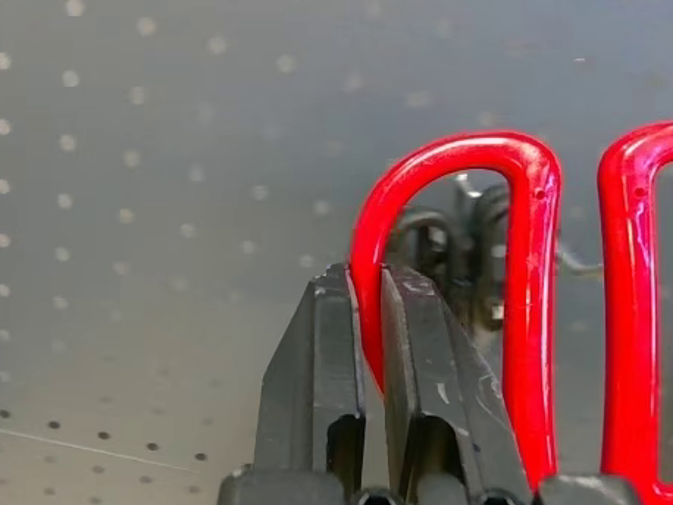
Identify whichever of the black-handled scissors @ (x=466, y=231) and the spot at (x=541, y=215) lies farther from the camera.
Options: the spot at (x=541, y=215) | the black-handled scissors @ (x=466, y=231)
the black-handled scissors @ (x=466, y=231)
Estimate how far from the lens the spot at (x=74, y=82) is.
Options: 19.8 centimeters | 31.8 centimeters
19.8 centimeters
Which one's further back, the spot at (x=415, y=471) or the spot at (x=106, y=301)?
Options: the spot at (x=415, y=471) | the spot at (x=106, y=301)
the spot at (x=106, y=301)
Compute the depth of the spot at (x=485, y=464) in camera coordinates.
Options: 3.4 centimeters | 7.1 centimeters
7.1 centimeters
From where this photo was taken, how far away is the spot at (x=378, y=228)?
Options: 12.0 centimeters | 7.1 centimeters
12.0 centimeters
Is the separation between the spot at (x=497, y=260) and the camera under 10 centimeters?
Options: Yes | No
No
